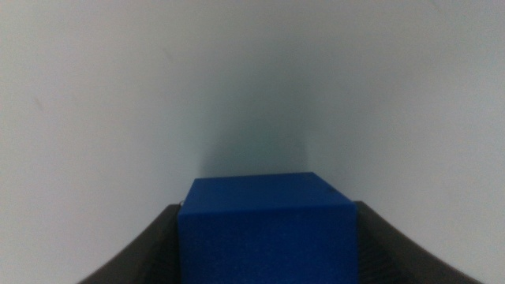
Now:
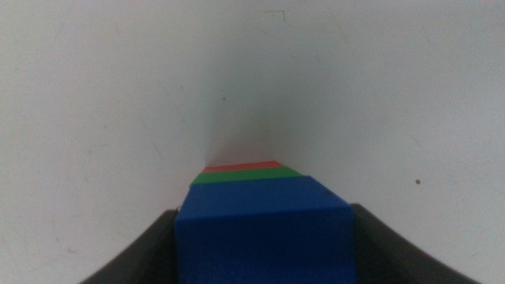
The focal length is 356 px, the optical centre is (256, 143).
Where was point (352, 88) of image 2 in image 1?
out of view
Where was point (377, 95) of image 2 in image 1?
out of view
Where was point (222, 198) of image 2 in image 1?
moved
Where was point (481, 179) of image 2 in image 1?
out of view
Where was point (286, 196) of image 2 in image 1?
moved
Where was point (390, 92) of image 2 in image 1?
out of view
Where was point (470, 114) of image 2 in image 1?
out of view
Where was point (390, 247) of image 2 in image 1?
on the gripper
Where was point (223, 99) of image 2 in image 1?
out of view
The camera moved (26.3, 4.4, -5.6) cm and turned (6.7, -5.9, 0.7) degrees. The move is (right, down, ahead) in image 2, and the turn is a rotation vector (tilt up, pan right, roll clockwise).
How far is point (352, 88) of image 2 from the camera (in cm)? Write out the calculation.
Match in image 1: out of view, so can't triangulate
Estimated depth ≈ 24.0 cm
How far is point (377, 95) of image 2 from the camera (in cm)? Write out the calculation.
Match in image 1: out of view, so can't triangulate
Estimated depth ≈ 24.1 cm
